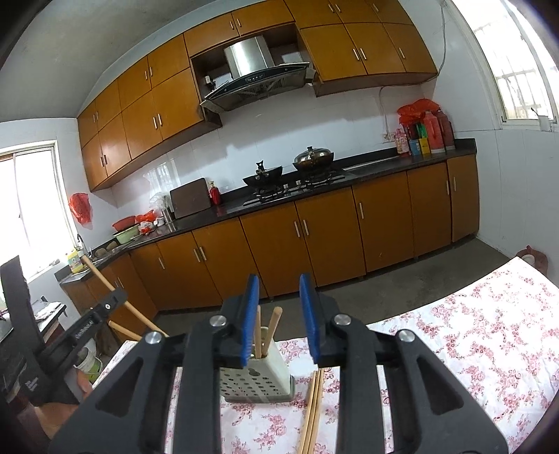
Q1. Pick the farther one: point (329, 239) or point (153, 310).
A1. point (153, 310)

Q2. Check which of point (181, 138) and point (190, 198) is farther from the camera.
A2. point (190, 198)

Q3. From this vantage point, how far off is point (261, 365) (meters)? Leave out the unit.
A3. 0.23

